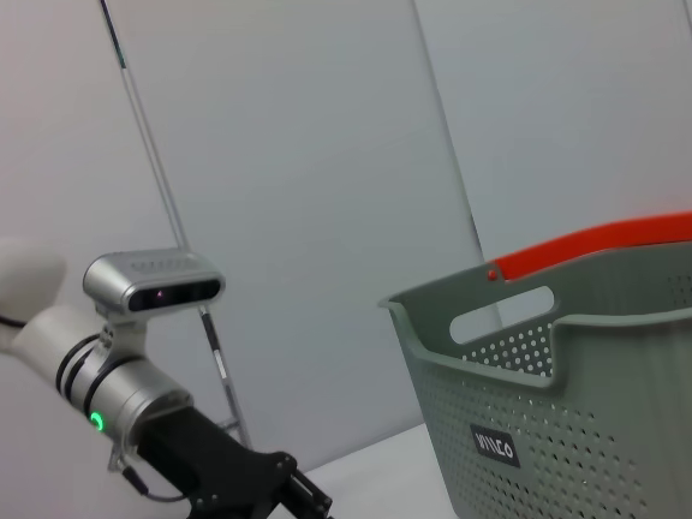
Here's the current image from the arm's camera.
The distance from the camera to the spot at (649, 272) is 650 mm.
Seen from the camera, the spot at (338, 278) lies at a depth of 918 mm.
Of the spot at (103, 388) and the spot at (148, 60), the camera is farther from the spot at (148, 60).
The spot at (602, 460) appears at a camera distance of 370 mm.
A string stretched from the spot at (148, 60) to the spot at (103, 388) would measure 452 mm.
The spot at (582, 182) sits 741 mm from the camera.
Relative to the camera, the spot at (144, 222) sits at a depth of 854 mm.
